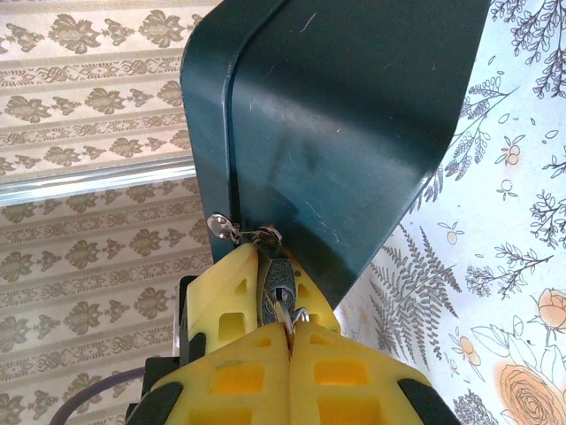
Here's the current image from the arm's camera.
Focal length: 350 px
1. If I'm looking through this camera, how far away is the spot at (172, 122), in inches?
Roughly 30.1 inches from the viewpoint.
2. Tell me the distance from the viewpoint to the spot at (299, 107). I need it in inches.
3.4 inches, roughly.
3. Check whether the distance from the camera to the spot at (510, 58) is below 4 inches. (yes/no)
no
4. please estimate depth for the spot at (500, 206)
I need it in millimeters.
The spot at (500, 206) sits about 166 millimeters away.
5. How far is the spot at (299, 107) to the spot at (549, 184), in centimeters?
I'd say 11.9 centimeters.
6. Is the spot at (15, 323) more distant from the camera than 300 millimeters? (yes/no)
yes
